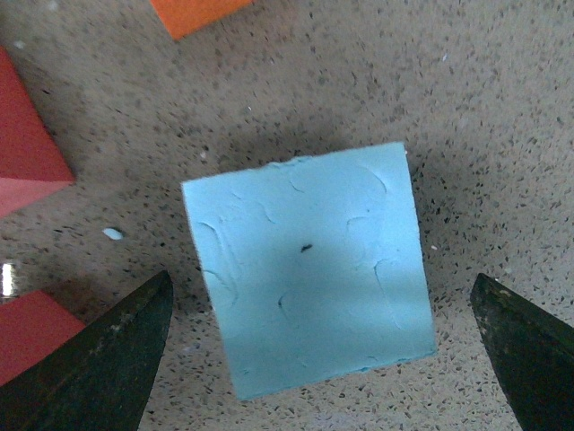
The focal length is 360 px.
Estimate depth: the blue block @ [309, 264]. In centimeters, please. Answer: 9.2 centimeters
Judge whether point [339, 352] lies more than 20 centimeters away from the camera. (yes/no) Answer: no
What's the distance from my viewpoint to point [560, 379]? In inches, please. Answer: 2.8 inches
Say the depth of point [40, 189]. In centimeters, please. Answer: 12.9 centimeters
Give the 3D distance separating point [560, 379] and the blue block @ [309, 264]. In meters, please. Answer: 0.057 meters
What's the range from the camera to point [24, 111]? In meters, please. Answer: 0.131 meters
